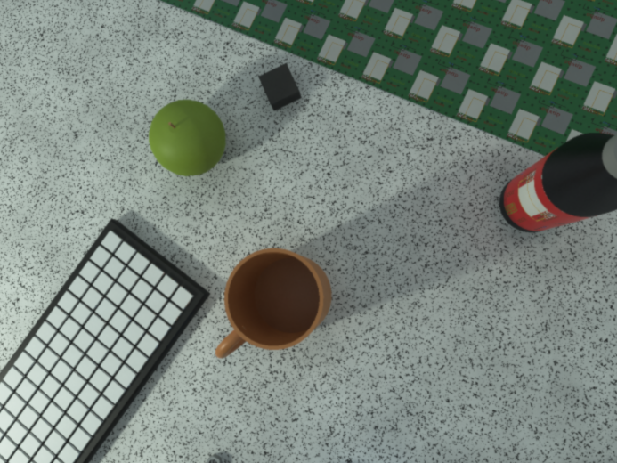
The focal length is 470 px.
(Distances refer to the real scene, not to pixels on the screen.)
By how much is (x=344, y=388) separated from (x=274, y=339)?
0.320 ft

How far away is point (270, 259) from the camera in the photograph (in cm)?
43.0

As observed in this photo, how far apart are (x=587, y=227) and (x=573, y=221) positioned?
0.10 m

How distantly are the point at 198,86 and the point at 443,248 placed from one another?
30.2 centimetres

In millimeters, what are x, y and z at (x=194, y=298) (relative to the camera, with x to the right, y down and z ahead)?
(-112, 66, 455)

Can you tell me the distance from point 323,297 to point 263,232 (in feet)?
0.43

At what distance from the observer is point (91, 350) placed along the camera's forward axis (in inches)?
18.06

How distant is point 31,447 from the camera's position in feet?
1.49

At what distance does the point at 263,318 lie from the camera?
1.495ft

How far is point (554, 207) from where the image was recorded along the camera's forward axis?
34.0cm

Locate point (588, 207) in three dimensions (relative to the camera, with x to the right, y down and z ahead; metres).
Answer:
(0.184, -0.016, 0.314)

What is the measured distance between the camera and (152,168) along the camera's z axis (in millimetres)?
490

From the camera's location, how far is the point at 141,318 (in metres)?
0.46

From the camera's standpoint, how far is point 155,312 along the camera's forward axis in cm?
45.8

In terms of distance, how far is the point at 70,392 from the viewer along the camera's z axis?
46.0 cm

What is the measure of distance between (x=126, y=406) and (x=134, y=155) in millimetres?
257

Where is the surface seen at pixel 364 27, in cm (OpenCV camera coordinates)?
(17.0, -62.5, 143.5)
